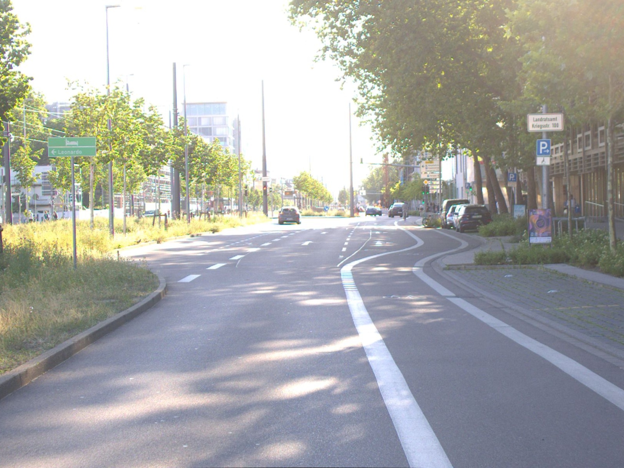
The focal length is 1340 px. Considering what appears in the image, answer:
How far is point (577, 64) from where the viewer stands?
3056cm

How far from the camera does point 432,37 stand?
48.2 metres

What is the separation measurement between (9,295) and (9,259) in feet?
21.9

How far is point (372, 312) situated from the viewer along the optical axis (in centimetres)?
1981

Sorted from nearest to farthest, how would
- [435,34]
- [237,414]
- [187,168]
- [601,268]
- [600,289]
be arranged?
[237,414] → [600,289] → [601,268] → [435,34] → [187,168]

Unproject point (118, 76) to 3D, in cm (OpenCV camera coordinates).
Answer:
(-694, -562, 4795)

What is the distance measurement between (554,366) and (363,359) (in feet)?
6.23

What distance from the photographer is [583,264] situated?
3077 centimetres

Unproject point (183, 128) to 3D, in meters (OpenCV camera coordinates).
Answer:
(-7.02, -5.73, 72.99)

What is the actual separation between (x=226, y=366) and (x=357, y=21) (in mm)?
37393

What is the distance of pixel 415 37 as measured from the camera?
4794 centimetres

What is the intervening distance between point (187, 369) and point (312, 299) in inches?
403

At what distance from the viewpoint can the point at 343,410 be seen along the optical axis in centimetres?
1024

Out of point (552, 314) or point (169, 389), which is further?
point (552, 314)

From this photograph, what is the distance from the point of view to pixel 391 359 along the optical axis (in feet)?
44.1

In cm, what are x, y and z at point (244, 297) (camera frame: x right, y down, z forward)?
(-116, 109, 2305)

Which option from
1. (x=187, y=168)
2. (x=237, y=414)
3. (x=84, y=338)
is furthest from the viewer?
(x=187, y=168)

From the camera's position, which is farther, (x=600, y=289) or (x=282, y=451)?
(x=600, y=289)

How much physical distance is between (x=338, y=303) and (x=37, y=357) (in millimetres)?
9417

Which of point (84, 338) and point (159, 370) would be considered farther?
point (84, 338)

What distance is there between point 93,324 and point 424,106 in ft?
126

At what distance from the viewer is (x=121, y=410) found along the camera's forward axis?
10105mm

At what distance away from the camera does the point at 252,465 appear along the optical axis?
8.01m
